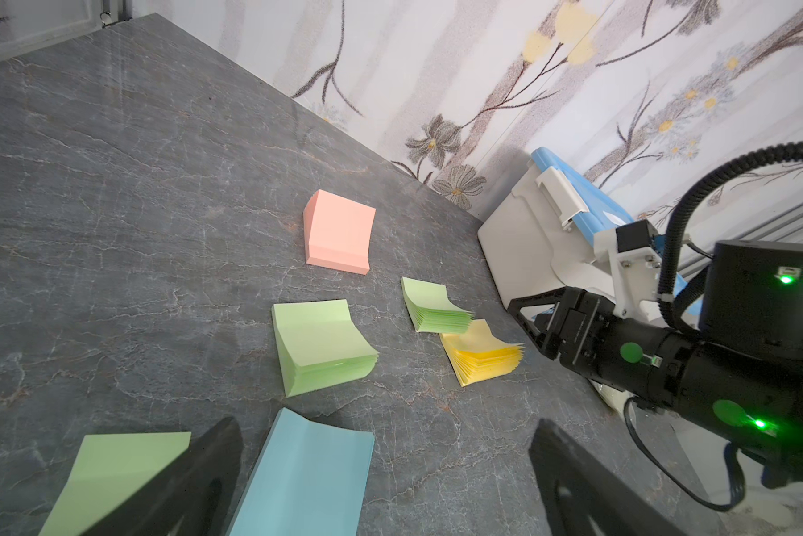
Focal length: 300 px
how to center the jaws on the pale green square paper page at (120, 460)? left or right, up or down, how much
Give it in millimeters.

left by 143 mm, down by 75 mm

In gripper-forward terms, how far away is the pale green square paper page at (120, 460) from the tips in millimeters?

38 mm

